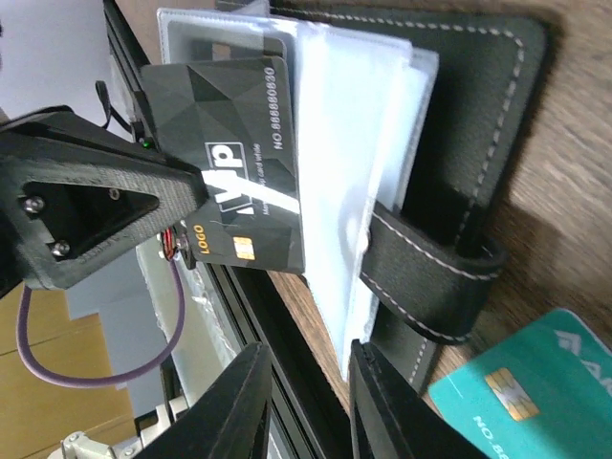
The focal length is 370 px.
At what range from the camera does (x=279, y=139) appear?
129 millimetres

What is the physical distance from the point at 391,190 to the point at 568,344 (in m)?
0.046

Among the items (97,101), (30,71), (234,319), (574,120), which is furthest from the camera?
(97,101)

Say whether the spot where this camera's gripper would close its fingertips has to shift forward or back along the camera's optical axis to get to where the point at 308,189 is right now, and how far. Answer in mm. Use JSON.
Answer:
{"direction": "forward", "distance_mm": 34}

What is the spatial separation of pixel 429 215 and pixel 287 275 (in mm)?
102

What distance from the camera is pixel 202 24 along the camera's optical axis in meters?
0.137

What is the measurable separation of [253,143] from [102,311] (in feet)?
12.328

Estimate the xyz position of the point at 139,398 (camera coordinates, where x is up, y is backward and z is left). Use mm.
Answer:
(-1262, -2763, 1233)

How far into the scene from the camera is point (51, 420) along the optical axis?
9.101ft

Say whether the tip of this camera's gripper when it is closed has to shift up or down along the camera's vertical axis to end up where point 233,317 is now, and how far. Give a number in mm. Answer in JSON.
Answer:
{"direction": "down", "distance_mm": 32}

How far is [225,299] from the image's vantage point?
291mm

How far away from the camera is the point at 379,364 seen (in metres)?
0.078

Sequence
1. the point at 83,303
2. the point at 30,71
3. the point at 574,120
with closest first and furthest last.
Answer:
the point at 574,120 → the point at 30,71 → the point at 83,303

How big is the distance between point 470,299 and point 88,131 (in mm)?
162

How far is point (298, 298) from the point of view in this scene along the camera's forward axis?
176 mm

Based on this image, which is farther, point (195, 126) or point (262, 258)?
point (262, 258)

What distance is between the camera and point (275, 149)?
0.131 m

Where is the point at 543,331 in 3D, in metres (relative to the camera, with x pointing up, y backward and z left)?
(-0.021, -0.076, -0.049)

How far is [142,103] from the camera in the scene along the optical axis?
37.1 centimetres

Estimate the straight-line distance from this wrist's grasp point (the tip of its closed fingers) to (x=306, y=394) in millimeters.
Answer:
122

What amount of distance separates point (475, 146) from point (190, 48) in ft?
0.386

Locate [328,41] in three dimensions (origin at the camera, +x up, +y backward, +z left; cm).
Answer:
(4.9, -9.7, -0.6)

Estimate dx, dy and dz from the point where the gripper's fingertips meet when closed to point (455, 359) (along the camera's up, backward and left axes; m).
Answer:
(0.000, -0.004, -0.039)

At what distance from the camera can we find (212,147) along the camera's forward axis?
5.50 inches

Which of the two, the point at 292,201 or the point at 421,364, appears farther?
the point at 292,201

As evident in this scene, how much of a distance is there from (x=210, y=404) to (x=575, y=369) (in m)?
0.070

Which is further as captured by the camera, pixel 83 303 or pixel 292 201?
pixel 83 303
